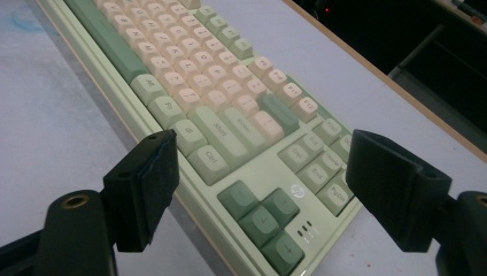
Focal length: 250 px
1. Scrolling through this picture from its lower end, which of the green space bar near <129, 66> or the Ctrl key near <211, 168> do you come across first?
the Ctrl key
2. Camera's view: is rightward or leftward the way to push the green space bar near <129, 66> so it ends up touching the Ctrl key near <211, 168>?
rightward
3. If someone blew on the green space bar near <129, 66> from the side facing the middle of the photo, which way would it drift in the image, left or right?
left
